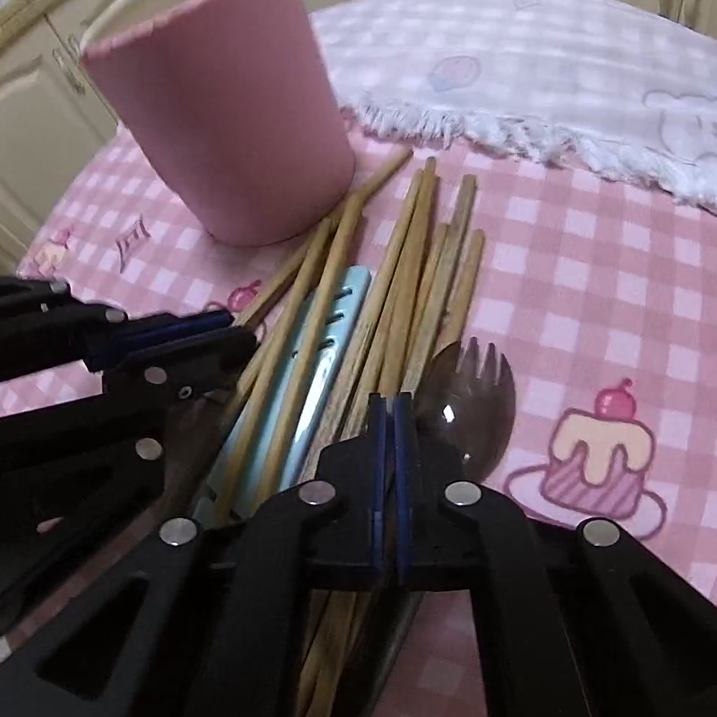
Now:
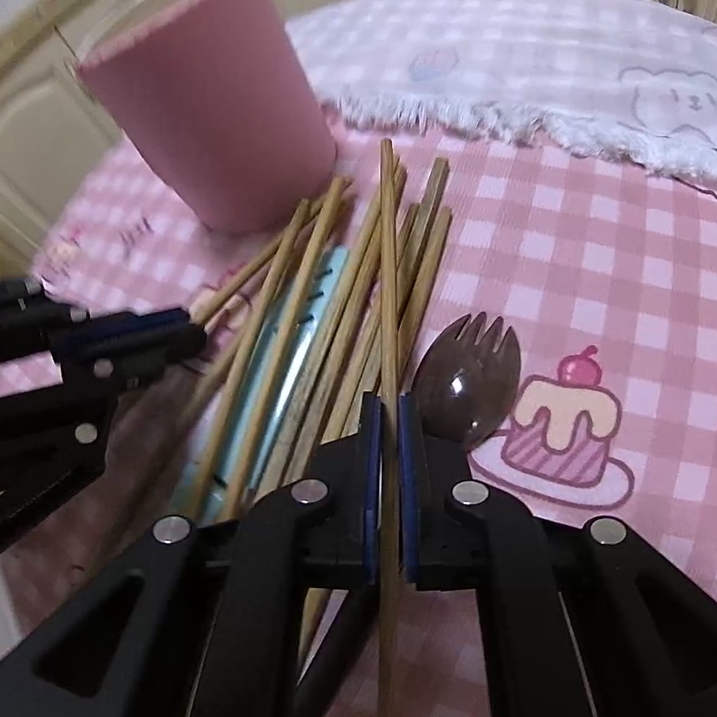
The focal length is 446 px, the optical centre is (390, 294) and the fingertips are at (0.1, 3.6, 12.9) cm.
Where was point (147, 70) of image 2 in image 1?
[159, 61]
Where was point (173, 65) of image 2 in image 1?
[188, 57]
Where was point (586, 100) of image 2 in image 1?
[615, 122]
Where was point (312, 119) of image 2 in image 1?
[332, 125]
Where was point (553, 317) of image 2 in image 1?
[588, 348]
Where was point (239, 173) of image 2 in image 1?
[253, 179]
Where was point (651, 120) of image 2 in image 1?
[677, 146]
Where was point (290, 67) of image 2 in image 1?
[314, 66]
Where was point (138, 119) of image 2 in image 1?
[145, 114]
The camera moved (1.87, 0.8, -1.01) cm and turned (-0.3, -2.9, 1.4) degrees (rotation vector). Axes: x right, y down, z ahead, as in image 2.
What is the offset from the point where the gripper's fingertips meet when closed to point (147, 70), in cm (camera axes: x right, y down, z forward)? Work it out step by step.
Match in image 1: (159, 61)
Lens distortion: too large to triangulate
Estimated depth ≈ 11.8 cm
Right of the camera ≈ -8.0 cm
Down from the camera ≈ -7.5 cm
Offset = (right, down, depth) - fingertips = (-8.0, -7.5, 11.8) - (0.1, 3.6, 12.9) = (-8.1, -11.1, -1.1) cm
If I closed now, would that point be between the fingertips? no
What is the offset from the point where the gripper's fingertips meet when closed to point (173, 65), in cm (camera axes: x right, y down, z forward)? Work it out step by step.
Match in image 1: (188, 57)
Lens distortion: too large to triangulate
Estimated depth ≈ 12.0 cm
Right of the camera ≈ -7.1 cm
Down from the camera ≈ -7.6 cm
Offset = (right, down, depth) - fingertips = (-7.1, -7.6, 12.0) - (0.1, 3.6, 12.9) = (-7.2, -11.2, -0.9) cm
If I closed now, would that point be between the fingertips? no
